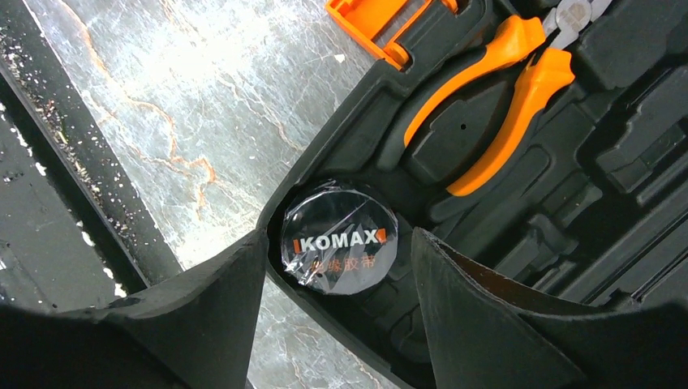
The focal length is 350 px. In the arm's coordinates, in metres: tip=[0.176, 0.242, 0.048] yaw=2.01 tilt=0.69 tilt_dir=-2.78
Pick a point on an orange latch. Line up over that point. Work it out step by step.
Orange latch: at (366, 23)
Where the gripper would land: (339, 236)
Error right in the picture: about 0.014 m
Error up in the picture: about 0.092 m
Picture right, in the arm's axes = (cos(yaw), sin(yaw)) = (cos(2.01), sin(2.01)) = (-0.425, 0.905)
Picture up, in the arm's axes = (-sin(yaw), cos(yaw)) = (-0.905, -0.425)
Move = error right * picture right + error up * picture up = 0.014 * (-0.425, 0.905) + 0.092 * (-0.905, -0.425) = (-0.089, -0.026) m
Target = tip + move = (0.176, 0.242) + (-0.089, -0.026) = (0.087, 0.216) m
Distance to move = sqrt((-0.089)^2 + (-0.026)^2) = 0.093 m
Lined up before the move (within 0.02 m)? 0.093 >= 0.02, so no
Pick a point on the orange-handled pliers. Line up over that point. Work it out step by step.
Orange-handled pliers: at (522, 36)
Where the gripper would land: (339, 236)
Error right in the picture: about 0.078 m
Error up in the picture: about 0.083 m
Picture right, in the arm's axes = (cos(yaw), sin(yaw)) = (cos(2.01), sin(2.01)) = (-0.425, 0.905)
Picture up, in the arm's axes = (-sin(yaw), cos(yaw)) = (-0.905, -0.425)
Move = error right * picture right + error up * picture up = 0.078 * (-0.425, 0.905) + 0.083 * (-0.905, -0.425) = (-0.108, 0.035) m
Target = tip + move = (0.176, 0.242) + (-0.108, 0.035) = (0.068, 0.277) m
Distance to move = sqrt((-0.108)^2 + 0.035^2) = 0.114 m
Lined up before the move (within 0.02 m)? 0.114 >= 0.02, so no
